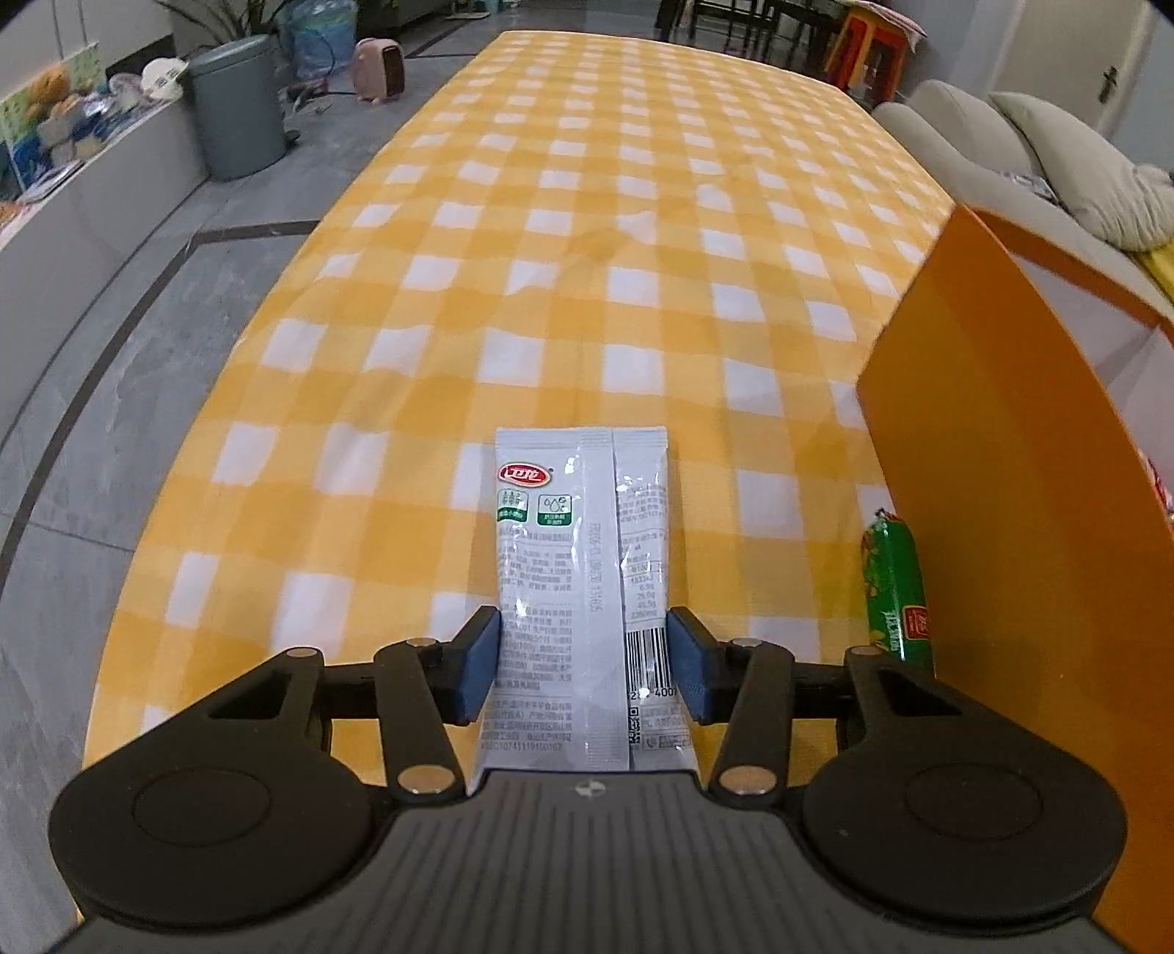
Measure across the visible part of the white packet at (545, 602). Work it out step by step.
Actual size: about 3.6 cm
Endpoints: (500, 603), (622, 601)
Size in pixels = sqrt((622 - 500)^2 + (603 - 601)^2) = 122 px
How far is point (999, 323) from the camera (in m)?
0.141
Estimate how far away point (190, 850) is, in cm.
3.7
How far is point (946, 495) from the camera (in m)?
0.175
